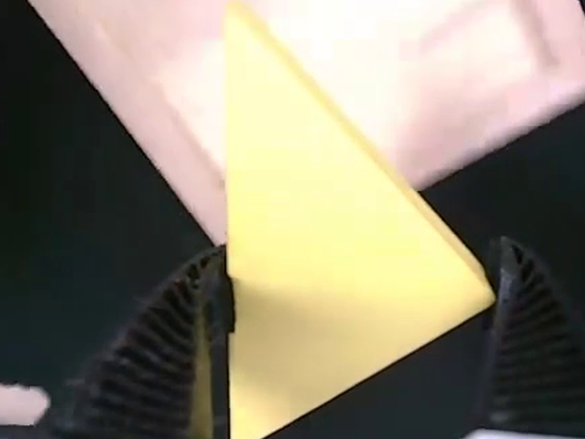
Please tell me the depth of the spot at (494, 373) as seen from the camera.
0.092 metres.

Less than 0.19 metres from the camera: is that where the large yellow triangle at (321, 274) is?
Yes.

In terms of distance to the camera, which is greater: the spot at (306, 172) or the spot at (439, 114)?
The spot at (439, 114).

Taking depth into account, what's the distance between the spot at (306, 172) and the large yellow triangle at (321, 274)?
0.021 metres.

The spot at (577, 52) nearer to the lens than the spot at (137, 351)?
No.

